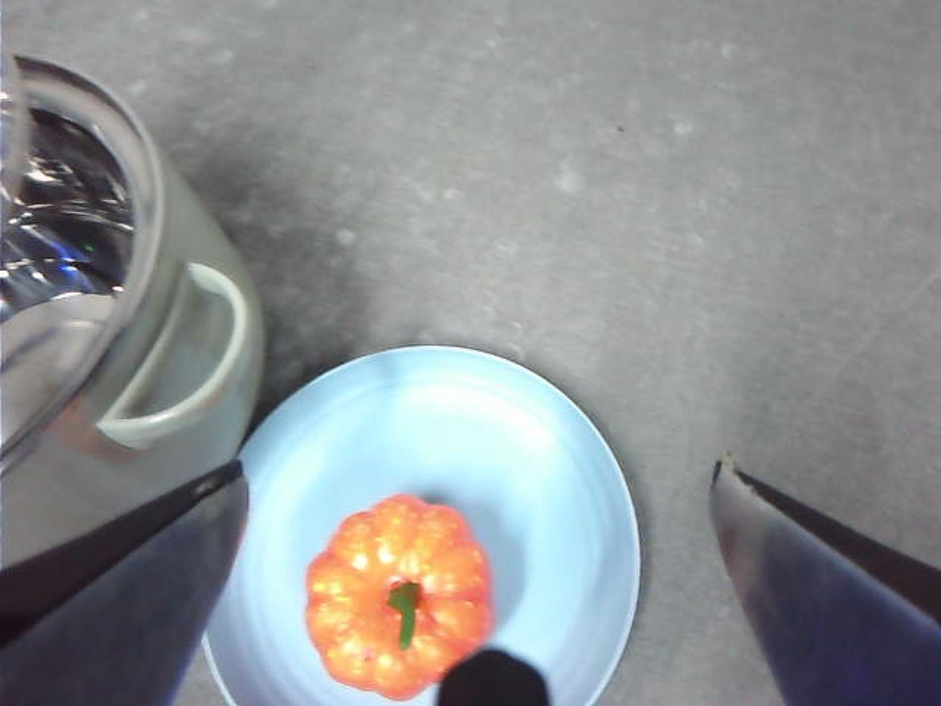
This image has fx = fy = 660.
[request] Suppose the planner mirrors the frame horizontally. Which side, right or left, holds the lid near (80, 224)?
[reply] Right
[request] A person stands in front of the camera, facing it. Which of their hands, left or right, is farther from the lid near (80, 224)?
[reply] Left
